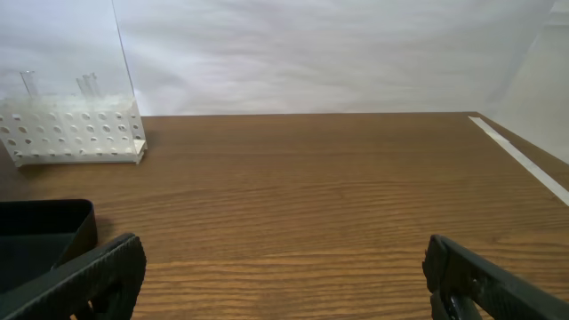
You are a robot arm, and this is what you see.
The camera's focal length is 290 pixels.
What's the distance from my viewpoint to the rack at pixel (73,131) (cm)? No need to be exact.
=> 42 cm.
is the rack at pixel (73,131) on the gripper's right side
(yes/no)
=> No.
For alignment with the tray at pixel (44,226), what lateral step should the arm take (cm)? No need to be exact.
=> Left by 27 cm.
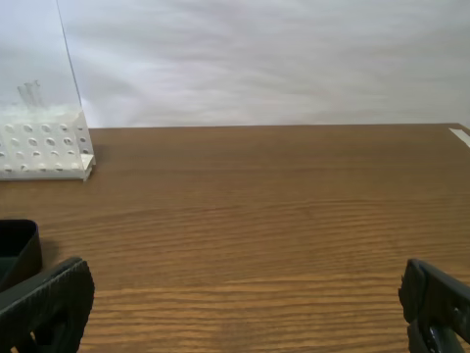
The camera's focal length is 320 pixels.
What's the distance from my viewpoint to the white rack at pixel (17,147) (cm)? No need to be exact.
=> 42 cm.
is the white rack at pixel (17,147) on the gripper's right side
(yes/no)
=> No.
